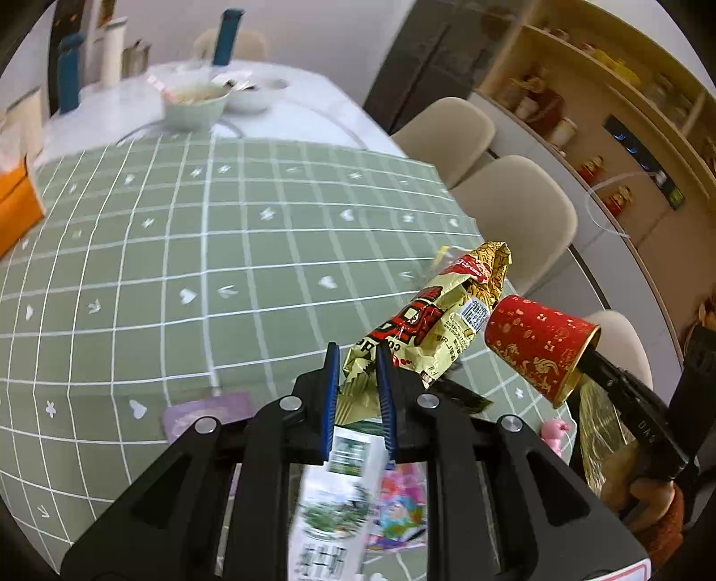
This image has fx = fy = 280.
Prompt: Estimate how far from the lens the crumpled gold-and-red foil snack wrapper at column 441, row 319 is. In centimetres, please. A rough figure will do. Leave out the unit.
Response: 13

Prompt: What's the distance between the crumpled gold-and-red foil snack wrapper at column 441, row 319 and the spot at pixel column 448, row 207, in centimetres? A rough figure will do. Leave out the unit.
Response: 39

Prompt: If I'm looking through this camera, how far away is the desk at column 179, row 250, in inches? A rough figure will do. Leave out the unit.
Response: 9

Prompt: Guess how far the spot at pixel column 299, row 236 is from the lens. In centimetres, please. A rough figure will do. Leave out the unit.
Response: 30

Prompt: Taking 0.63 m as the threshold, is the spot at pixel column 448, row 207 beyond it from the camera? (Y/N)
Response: N

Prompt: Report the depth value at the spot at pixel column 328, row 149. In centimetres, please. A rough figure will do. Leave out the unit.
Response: 43

